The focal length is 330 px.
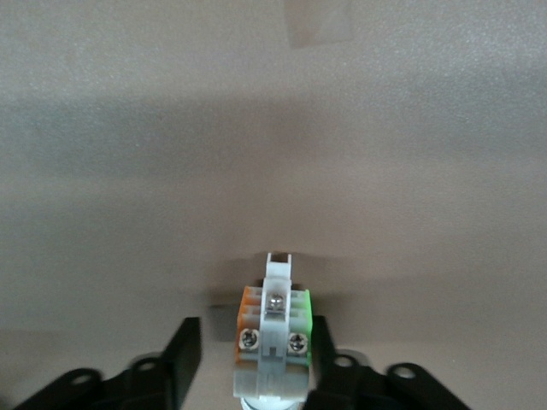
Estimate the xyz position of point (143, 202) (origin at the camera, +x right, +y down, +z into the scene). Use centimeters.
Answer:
(-5.6, -0.3, 14.0)

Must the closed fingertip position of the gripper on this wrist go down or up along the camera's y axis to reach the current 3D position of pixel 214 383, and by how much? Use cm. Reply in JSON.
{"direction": "down", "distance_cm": 2.9}

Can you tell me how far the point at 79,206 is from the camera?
14.1 cm

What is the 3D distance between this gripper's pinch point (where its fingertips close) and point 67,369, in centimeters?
10.1

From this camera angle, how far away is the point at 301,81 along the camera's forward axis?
123 mm

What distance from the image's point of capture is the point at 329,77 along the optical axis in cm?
12.2

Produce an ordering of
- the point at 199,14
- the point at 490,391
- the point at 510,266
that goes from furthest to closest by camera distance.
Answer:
1. the point at 490,391
2. the point at 510,266
3. the point at 199,14

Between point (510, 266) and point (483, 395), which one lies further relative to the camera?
point (483, 395)

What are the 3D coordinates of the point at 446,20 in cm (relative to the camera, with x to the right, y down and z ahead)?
(5.9, -6.6, 11.4)

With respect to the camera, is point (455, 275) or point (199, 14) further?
point (455, 275)

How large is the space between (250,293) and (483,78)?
4.85 inches

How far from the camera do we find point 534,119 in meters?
0.12

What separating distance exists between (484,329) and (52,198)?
8.00 inches

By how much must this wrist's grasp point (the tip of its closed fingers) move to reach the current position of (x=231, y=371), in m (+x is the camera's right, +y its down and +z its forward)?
(-0.013, 0.021, 0.004)

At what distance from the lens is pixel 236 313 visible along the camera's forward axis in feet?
0.51

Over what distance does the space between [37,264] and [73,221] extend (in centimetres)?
3.0

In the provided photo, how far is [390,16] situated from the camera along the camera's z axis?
11.5 centimetres

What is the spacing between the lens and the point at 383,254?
144 mm

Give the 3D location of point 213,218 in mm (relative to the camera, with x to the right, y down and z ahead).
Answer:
(-27, 4, 141)

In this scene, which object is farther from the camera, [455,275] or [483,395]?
[483,395]

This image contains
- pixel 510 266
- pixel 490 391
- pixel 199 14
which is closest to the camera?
pixel 199 14

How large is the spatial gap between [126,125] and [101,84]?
0.02 meters

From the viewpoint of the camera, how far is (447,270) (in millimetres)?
145

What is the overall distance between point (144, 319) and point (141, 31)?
0.411 feet

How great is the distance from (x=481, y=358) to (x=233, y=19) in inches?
7.32

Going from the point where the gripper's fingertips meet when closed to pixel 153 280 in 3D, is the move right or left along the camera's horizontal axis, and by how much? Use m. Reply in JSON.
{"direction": "left", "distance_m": 0.046}

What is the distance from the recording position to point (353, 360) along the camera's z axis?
115 mm
